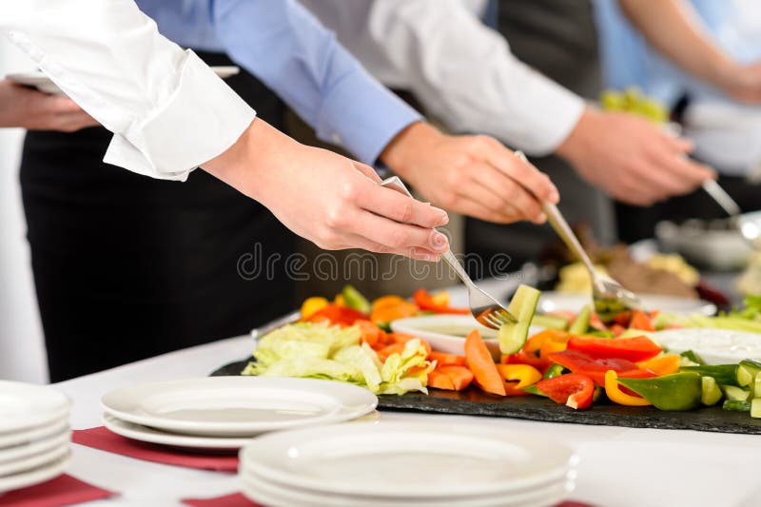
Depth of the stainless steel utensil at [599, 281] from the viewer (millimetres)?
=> I'd estimate 1621 millimetres.
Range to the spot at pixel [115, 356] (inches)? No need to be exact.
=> Its depth is about 77 inches.
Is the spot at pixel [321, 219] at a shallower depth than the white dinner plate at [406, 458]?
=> no
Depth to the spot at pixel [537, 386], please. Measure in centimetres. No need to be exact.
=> Approximately 129 centimetres.
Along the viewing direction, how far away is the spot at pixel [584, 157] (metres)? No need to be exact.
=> 2.24 metres or so.
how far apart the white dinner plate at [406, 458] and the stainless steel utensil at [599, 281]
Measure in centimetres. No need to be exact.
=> Roughly 65 centimetres in a straight line.
